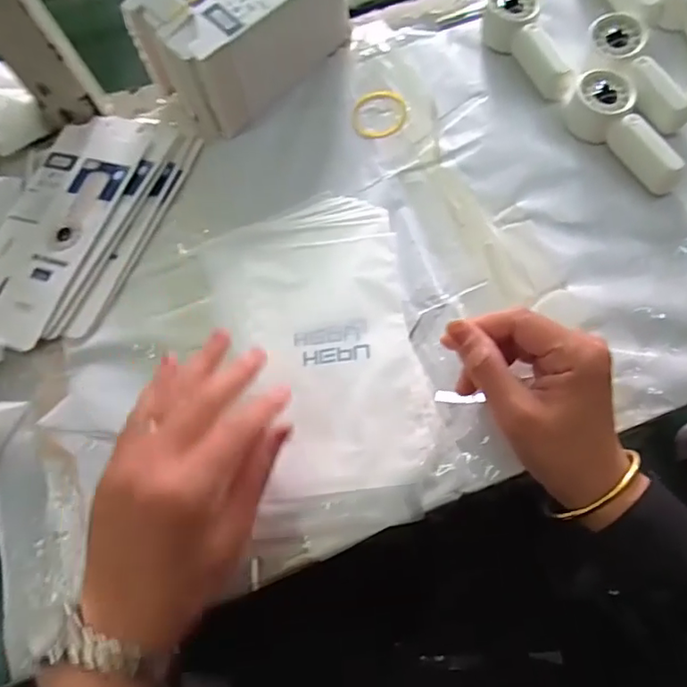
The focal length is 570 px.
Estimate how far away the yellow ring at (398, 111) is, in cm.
48.8
